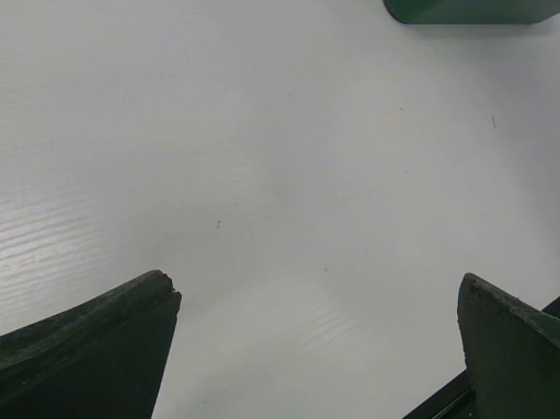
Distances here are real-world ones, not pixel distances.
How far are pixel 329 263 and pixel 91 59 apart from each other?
212mm

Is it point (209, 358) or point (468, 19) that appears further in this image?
point (468, 19)

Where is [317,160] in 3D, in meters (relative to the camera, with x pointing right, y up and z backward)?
(0.030, 0.039, -0.379)

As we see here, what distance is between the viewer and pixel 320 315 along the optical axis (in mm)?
352

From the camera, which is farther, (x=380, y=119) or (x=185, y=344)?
(x=380, y=119)

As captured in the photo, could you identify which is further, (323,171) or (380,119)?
(380,119)

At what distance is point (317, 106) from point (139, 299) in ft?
0.963

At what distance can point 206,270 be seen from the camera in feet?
1.041

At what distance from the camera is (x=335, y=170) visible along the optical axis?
38.6 cm

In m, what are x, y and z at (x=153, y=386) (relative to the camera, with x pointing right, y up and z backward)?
(-0.034, -0.049, -0.133)

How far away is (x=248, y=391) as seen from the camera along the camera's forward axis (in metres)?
0.313

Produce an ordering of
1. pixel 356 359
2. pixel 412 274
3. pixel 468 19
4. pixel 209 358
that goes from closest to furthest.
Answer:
1. pixel 209 358
2. pixel 356 359
3. pixel 412 274
4. pixel 468 19

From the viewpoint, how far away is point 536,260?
1.635 feet

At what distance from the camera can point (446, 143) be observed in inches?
18.10

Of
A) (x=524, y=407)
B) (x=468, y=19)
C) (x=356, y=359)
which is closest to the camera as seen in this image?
(x=524, y=407)

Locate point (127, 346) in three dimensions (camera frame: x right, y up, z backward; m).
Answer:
(-0.036, -0.033, -0.118)

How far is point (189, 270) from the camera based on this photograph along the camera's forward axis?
1.022 feet

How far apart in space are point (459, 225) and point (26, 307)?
1.181 ft

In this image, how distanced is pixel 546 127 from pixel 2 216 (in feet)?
1.870

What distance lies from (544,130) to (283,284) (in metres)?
0.415

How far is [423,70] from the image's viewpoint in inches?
18.29

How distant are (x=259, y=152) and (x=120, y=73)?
0.343 ft

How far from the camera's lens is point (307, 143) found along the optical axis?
377 mm
